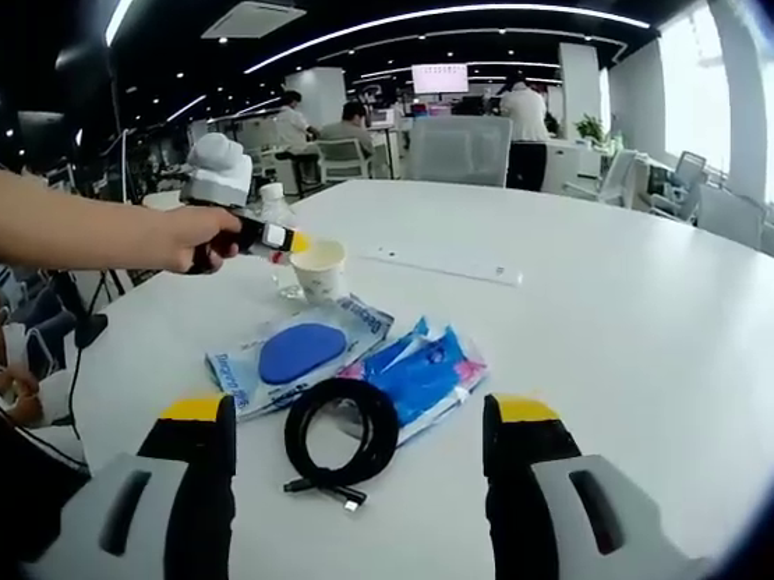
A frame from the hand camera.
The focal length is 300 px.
open gripper how much for the paper cup @ (x=320, y=268), in m? Answer in a sentence. Answer: The real-world width of the paper cup @ (x=320, y=268) is close to 0.068 m.
Estimate the camera's range to the paper cup @ (x=320, y=268). I need it in m. Answer in a sentence. Answer: Measured from the camera, the paper cup @ (x=320, y=268) is 0.391 m away.
